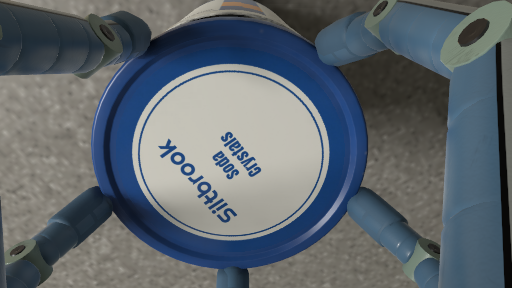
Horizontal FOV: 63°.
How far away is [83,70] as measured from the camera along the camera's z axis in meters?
0.105

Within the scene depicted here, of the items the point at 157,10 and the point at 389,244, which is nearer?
the point at 389,244

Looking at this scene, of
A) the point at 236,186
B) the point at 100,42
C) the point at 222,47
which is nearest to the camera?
the point at 100,42

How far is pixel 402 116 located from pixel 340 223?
11.1 cm

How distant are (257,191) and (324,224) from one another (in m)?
0.033

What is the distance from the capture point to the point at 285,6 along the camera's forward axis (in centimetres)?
30.0

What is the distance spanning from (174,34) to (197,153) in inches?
1.85

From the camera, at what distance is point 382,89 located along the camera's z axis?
1.080 feet

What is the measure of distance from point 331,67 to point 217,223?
0.081 metres

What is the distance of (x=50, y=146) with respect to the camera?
33.8 cm

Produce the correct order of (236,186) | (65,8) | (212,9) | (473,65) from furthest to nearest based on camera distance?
(65,8)
(212,9)
(236,186)
(473,65)

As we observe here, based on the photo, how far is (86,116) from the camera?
1.077ft

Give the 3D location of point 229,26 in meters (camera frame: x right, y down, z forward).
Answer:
(-0.009, -0.041, 0.146)

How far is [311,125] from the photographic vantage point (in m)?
0.164

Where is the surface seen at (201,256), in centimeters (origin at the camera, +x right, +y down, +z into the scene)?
(-2.4, 5.0, 18.8)

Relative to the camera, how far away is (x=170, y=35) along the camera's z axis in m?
0.146

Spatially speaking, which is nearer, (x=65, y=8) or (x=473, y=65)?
(x=473, y=65)

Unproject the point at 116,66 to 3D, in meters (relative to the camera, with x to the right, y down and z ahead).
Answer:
(-0.103, -0.057, 0.313)

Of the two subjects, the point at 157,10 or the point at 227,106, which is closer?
the point at 227,106

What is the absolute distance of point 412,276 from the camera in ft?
0.502

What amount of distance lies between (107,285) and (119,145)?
0.284 metres

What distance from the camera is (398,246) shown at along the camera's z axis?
15.8cm

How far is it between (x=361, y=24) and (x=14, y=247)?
0.139m
